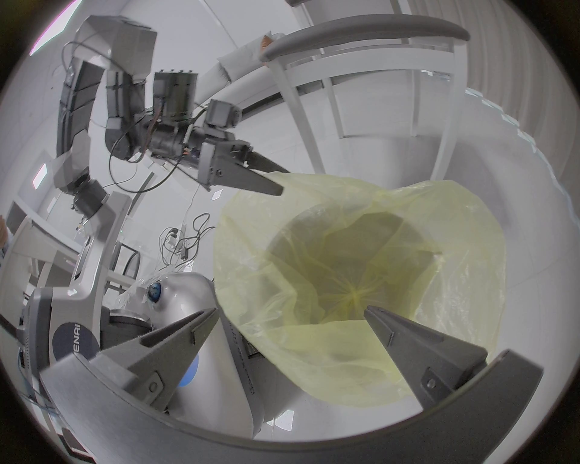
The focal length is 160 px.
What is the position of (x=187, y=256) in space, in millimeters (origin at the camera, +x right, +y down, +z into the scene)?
(-516, 120, 704)

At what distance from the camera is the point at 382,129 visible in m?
0.584

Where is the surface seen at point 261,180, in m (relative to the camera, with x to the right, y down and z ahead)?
(-0.027, -0.050, 0.145)

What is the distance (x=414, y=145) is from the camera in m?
0.473

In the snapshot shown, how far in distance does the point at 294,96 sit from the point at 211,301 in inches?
17.04

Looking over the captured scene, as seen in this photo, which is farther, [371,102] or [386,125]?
[371,102]

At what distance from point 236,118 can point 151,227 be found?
1662 mm

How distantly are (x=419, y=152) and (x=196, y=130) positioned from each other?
0.704 meters

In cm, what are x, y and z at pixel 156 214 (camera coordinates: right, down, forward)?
(-139.9, -19.1, 132.7)

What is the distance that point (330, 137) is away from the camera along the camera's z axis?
0.697 m

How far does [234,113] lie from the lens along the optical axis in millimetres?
152

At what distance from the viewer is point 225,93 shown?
1.216 metres

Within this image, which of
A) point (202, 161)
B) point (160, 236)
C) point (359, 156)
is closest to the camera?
point (202, 161)

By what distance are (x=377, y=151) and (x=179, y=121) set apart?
652mm

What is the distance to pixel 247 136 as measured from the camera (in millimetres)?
1167

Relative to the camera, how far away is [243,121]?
4.996 ft

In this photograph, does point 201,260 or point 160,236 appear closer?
point 201,260

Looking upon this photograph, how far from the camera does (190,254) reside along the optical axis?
2.299 feet

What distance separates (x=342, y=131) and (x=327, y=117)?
0.961 ft

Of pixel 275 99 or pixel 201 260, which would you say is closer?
pixel 201 260

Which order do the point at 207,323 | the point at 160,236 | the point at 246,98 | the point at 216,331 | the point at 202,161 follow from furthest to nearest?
the point at 246,98 > the point at 160,236 > the point at 216,331 > the point at 202,161 > the point at 207,323

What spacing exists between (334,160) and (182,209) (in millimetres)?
1060

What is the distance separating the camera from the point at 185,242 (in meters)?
0.765
